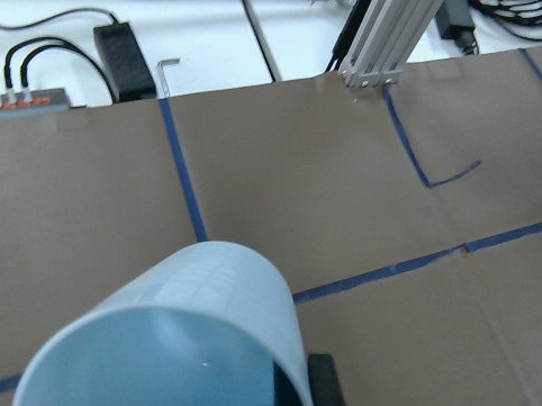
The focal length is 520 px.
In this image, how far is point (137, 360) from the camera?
0.586ft

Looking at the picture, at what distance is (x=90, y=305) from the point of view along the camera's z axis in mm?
427

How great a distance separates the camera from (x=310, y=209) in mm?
513

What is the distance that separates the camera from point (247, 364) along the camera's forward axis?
19.7 centimetres

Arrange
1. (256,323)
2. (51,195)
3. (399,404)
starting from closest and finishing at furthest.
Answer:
(256,323) → (399,404) → (51,195)

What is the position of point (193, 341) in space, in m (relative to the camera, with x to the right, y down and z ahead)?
(-0.030, 0.053, 0.202)

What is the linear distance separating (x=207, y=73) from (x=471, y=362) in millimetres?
453

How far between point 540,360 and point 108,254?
40.4 centimetres

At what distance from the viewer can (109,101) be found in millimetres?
607

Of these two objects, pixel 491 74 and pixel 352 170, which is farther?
pixel 491 74

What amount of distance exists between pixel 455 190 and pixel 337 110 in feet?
0.506

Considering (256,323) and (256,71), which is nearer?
(256,323)

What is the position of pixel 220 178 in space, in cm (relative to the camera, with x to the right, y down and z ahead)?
(-4.9, -2.4, 51.0)

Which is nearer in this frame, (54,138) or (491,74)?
(54,138)

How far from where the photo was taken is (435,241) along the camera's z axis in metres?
0.524

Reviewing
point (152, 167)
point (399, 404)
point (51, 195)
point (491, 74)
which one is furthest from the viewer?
point (491, 74)

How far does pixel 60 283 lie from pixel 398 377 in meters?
0.295

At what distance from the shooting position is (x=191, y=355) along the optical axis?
20.0 cm

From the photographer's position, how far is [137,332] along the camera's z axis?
0.183 metres

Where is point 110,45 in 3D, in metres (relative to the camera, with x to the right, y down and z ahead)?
(-0.192, -0.189, 0.624)

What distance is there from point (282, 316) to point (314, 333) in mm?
311

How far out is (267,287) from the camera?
164mm

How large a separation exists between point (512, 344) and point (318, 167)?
24.9 cm
